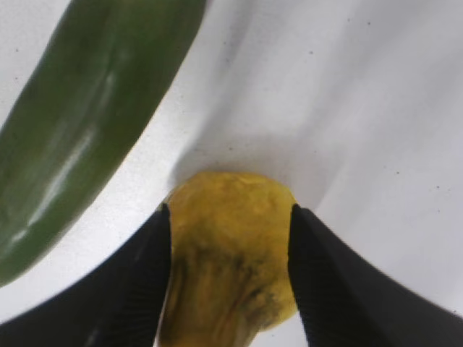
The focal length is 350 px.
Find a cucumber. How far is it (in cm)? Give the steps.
Position in the image: (110, 63)
Edges: (19, 97), (125, 155)
Span in pixels = √((125 − 19)² + (155 − 97)²) = 121 px
True span ≈ 4.2 cm
Distance from the camera = focal length × true span ÷ span in pixels = 350 × 4.2 ÷ 121 = 12.1 cm
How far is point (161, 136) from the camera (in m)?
0.161
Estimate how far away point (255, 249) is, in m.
0.119
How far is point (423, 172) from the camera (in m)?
0.169
